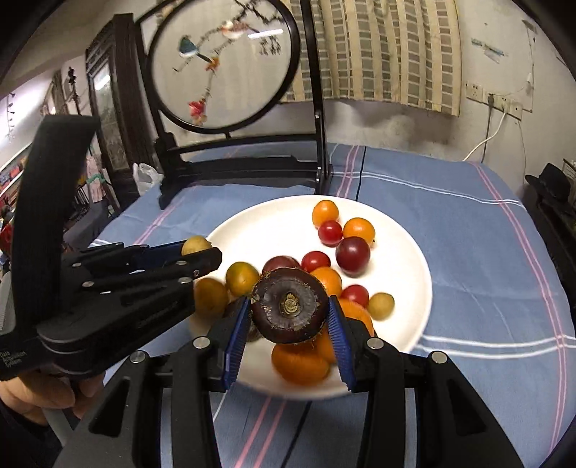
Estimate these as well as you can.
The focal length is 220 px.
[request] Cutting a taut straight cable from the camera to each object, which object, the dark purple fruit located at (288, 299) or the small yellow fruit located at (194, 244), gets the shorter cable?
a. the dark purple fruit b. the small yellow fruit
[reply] a
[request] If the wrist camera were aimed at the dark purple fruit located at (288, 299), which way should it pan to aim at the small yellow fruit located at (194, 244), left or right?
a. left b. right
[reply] a
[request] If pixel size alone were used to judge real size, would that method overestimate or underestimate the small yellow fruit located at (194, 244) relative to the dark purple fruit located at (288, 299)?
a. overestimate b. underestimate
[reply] b
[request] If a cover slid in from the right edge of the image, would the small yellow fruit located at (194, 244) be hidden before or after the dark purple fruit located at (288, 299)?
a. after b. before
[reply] a
